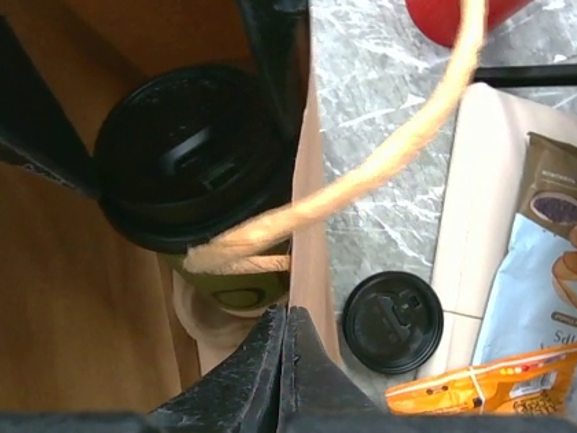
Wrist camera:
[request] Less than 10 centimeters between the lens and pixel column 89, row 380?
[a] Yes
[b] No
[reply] [b]
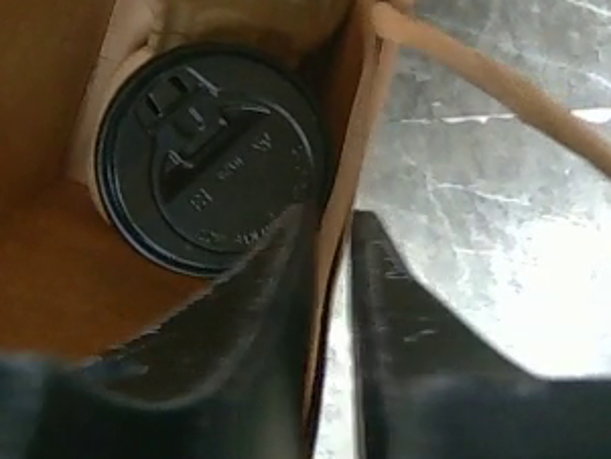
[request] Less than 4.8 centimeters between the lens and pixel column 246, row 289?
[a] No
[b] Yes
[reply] [a]
